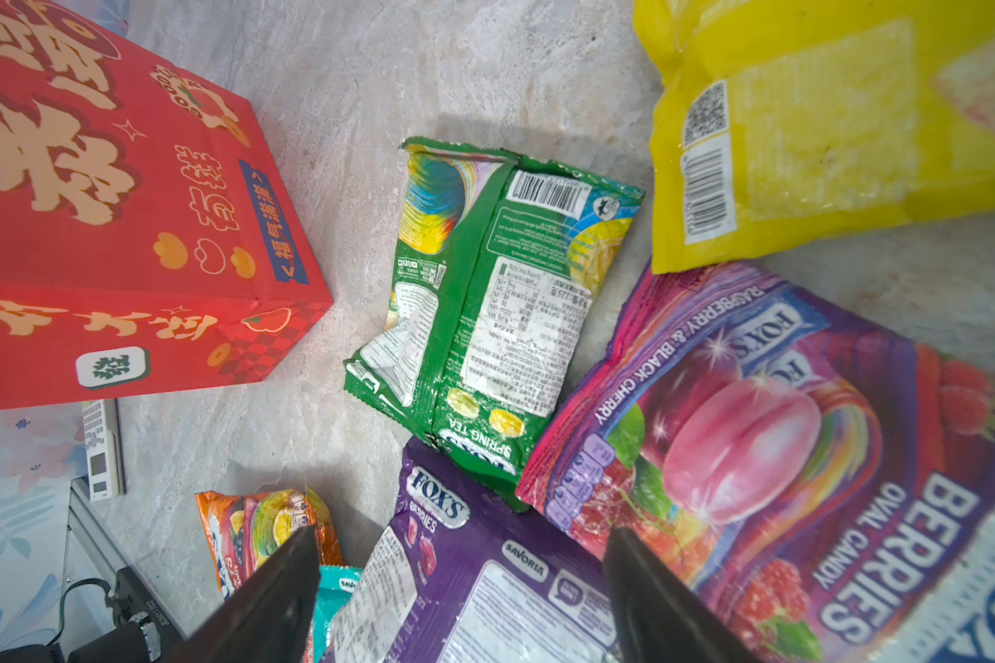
Can you tell me whether the purple packet @ [486, 590] or the green packet @ [512, 228] is farther from the gripper's fingertips?
=> the green packet
As pictured, is the yellow packet @ [843, 116] to the left or the right of the gripper fingers?
=> right
Looking at the photo, should the gripper move up or down to increase its distance from the yellow packet @ [843, 116]?
=> down
To get the green packet @ [512, 228] over to the yellow packet @ [843, 116], would it have to move closer to the camera or farther from the camera?
=> closer
